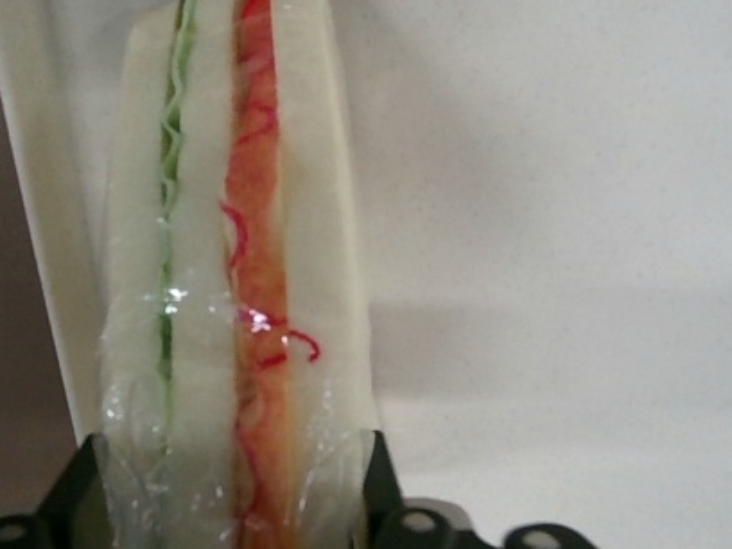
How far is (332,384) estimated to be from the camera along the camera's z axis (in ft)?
0.438

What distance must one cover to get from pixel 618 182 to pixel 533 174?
0.068ft

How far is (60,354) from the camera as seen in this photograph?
0.715 feet

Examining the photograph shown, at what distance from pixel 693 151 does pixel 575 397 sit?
3.07 inches

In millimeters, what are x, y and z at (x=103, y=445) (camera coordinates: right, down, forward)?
(-49, 32, 129)

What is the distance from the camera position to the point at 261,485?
126mm

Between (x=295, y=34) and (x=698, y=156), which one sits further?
(x=698, y=156)

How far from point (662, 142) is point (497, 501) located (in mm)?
125

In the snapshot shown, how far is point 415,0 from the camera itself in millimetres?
159

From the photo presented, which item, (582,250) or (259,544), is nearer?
(259,544)

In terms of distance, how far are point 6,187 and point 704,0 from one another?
0.187 m

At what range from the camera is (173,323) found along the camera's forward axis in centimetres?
13.2

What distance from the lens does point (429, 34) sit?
162 mm

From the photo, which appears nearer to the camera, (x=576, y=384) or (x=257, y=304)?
(x=257, y=304)

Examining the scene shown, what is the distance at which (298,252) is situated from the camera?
13.8 cm

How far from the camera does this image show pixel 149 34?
0.502ft

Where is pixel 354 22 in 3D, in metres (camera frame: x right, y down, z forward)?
(-0.003, -0.060, 0.162)

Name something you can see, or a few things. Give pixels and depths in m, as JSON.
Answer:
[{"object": "sandwich", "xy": [239, 336], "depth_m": 0.132}]
